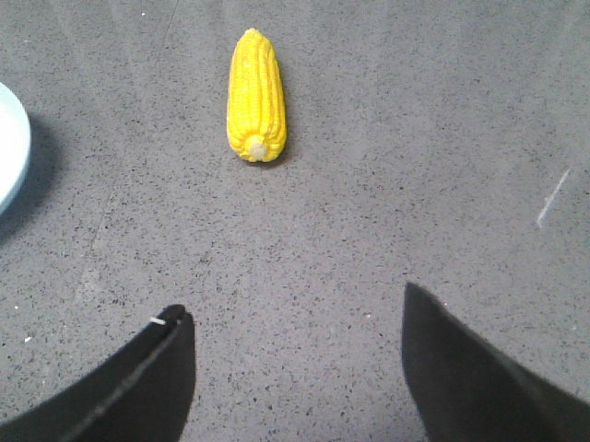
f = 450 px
**Relative to the corn, is the gripper on the right? Yes or no?**
Yes

**Horizontal direction for moving the plate seen at [15, 129] to the corn? (left/right)**
Right

